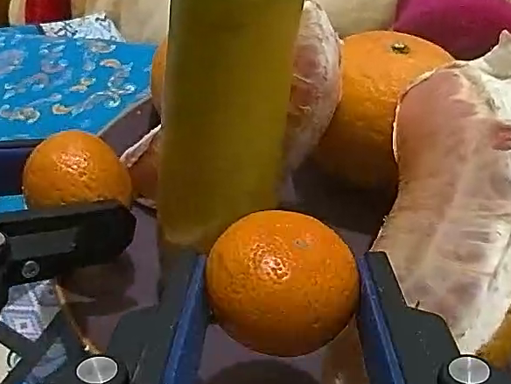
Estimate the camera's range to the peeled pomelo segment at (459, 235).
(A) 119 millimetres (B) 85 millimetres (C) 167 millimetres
A
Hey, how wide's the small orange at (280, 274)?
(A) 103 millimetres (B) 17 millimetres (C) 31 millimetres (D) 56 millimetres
C
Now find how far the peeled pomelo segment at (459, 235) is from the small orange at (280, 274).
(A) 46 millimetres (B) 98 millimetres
A
